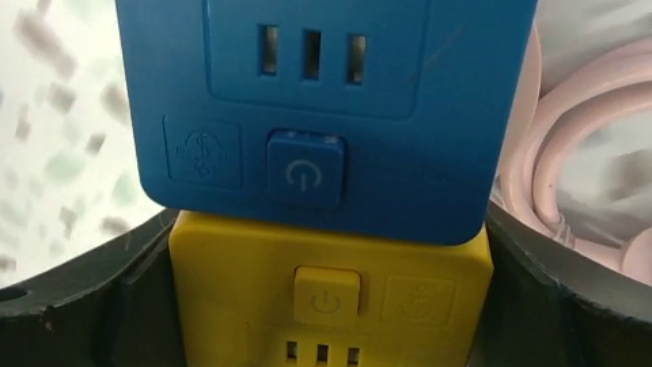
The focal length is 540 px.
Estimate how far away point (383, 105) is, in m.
0.075
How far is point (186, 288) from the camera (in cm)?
9.8
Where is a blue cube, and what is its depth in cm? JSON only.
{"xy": [323, 26], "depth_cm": 7.1}
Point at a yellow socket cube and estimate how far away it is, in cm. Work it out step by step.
Location: (329, 332)
Opposite edges: (181, 321), (473, 336)
Apparent size = sqrt((473 - 181)**2 + (336 - 321)**2) = 292 px
Real size ~ 5.6 cm
Distance = focal length * real size / apparent size = 540 * 5.6 / 292 = 10.4 cm
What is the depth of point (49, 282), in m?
0.078
